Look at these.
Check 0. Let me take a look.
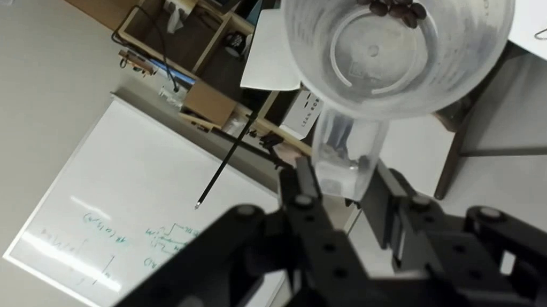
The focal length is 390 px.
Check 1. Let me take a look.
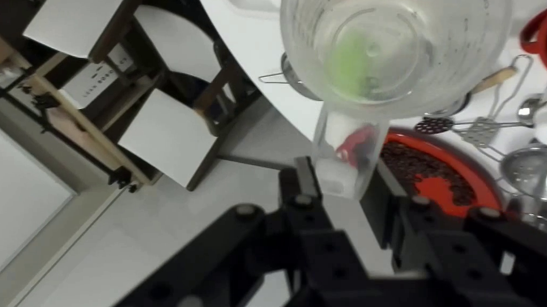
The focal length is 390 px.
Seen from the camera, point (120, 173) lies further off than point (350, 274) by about 1.58 m.
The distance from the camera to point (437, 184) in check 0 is 1.34 m.
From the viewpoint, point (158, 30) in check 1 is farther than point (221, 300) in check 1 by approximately 1.51 m.
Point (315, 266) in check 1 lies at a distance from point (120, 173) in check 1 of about 1.72 m.
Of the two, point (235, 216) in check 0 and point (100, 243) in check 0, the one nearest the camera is point (235, 216) in check 0.
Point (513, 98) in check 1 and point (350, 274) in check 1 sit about 0.44 m from each other.
